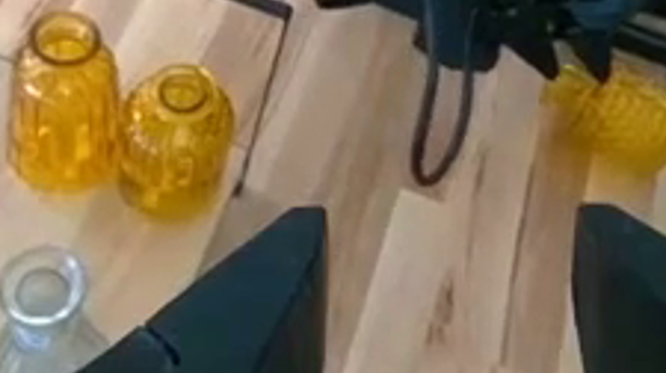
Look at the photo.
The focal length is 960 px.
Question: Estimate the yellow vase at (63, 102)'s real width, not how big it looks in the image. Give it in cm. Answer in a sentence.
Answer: The real width of the yellow vase at (63, 102) is roughly 5.3 cm.

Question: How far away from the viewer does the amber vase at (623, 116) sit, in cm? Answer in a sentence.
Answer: The depth of the amber vase at (623, 116) is 69.9 cm.

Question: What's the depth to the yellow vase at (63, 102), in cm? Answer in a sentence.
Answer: The distance between the lens and the yellow vase at (63, 102) is 49.9 cm.

